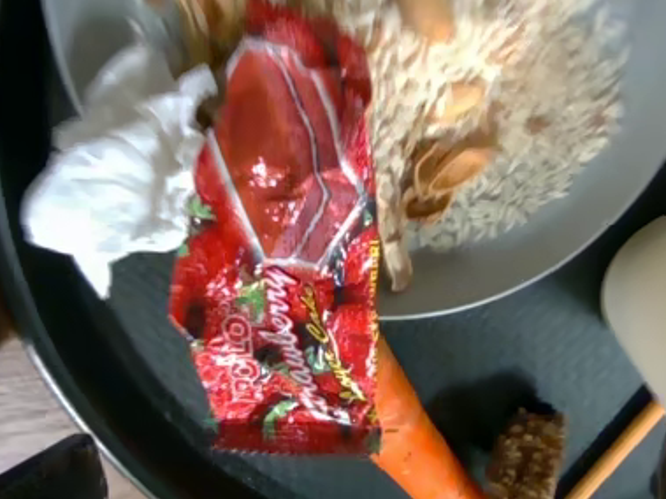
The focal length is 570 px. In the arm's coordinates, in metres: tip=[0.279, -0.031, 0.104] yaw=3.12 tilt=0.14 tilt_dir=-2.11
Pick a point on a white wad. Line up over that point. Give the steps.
White wad: at (111, 190)
Spot straight below the gripper: (365, 316)
Gap right in the image ≈ -0.061 m
Gap up in the image ≈ 0.034 m
Image right, in the arm's axes = (cos(yaw), sin(yaw)) = (cos(3.12), sin(3.12)) = (-1.000, 0.022)
Image up, in the arm's axes = (-sin(yaw), cos(yaw)) = (-0.022, -1.000)
Move = gap right × image right + gap up × image up = -0.061 × (-1.000, 0.022) + 0.034 × (-0.022, -1.000) = (0.060, -0.035) m
Goal = tip + move = (0.279, -0.031) + (0.060, -0.035) = (0.339, -0.066) m
Distance to move = √(0.060² + (-0.035)²) = 0.069 m
Lined up already (within 0.02 m)? 0.069 ≥ 0.02, so no
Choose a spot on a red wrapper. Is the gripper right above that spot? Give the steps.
Red wrapper: at (289, 243)
Spot straight below the gripper: (365, 316)
Gap right in the image ≈ -0.018 m
Gap up in the image ≈ 0.021 m
Image right, in the arm's axes = (cos(yaw), sin(yaw)) = (cos(3.12), sin(3.12)) = (-1.000, 0.022)
Image up, in the arm's axes = (-sin(yaw), cos(yaw)) = (-0.022, -1.000)
Move = gap right × image right + gap up × image up = -0.018 × (-1.000, 0.022) + 0.021 × (-0.022, -1.000) = (0.018, -0.021) m
Goal = tip + move = (0.279, -0.031) + (0.018, -0.021) = (0.297, -0.052) m
Distance to move = √(0.018² + (-0.021)²) = 0.028 m
Lined up (within 0.02 m)? 0.028 ≥ 0.02, so no
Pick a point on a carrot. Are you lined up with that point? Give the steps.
Carrot: at (427, 464)
Spot straight below the gripper: (365, 316)
Gap right in the image ≈ 0.024 m
Gap up in the image ≈ -0.073 m
Image right, in the arm's axes = (cos(yaw), sin(yaw)) = (cos(3.12), sin(3.12)) = (-1.000, 0.022)
Image up, in the arm's axes = (-sin(yaw), cos(yaw)) = (-0.022, -1.000)
Move = gap right × image right + gap up × image up = 0.024 × (-1.000, 0.022) + (-0.073) × (-0.022, -1.000) = (-0.022, 0.074) m
Goal = tip + move = (0.279, -0.031) + (-0.022, 0.074) = (0.257, 0.043) m
Distance to move = √((-0.022)² + 0.074²) = 0.077 m
Lined up (within 0.02 m)? 0.077 ≥ 0.02, so no
